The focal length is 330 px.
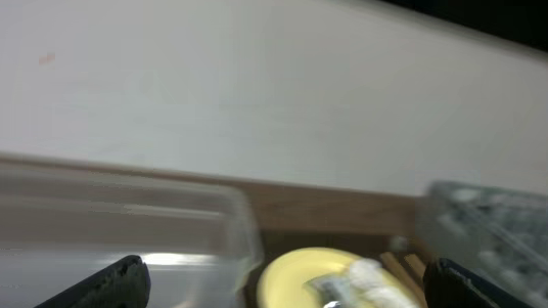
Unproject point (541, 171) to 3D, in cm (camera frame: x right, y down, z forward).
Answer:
(69.9, 4.6, 83.1)

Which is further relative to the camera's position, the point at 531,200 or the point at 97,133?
the point at 531,200

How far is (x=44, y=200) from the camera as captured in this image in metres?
0.34

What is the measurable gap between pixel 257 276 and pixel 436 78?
1.776 feet

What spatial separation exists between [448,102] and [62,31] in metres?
0.72

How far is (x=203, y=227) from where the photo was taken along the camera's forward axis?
0.38 metres

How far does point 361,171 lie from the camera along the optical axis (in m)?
0.71

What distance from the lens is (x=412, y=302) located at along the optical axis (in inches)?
15.59

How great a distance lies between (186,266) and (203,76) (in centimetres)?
32.8

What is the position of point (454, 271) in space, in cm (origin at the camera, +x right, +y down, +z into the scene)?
(4.6, 3.0, 8.3)

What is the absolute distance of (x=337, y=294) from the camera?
36.7 centimetres

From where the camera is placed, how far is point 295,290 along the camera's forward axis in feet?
1.26

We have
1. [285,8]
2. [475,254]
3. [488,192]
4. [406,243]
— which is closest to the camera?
[475,254]

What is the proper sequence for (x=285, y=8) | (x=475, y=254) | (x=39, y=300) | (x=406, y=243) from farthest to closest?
(x=285, y=8), (x=406, y=243), (x=475, y=254), (x=39, y=300)

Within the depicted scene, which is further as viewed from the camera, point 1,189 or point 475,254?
point 475,254

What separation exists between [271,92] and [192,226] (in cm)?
31.1

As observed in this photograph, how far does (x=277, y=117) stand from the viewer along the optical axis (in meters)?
0.63

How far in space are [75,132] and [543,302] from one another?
2.313 feet

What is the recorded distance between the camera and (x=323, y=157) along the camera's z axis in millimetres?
675

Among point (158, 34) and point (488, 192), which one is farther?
point (488, 192)

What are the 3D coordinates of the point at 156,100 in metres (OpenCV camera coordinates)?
(-0.198, -0.090, 0.570)

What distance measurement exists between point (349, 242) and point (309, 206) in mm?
123

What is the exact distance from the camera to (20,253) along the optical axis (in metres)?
0.35
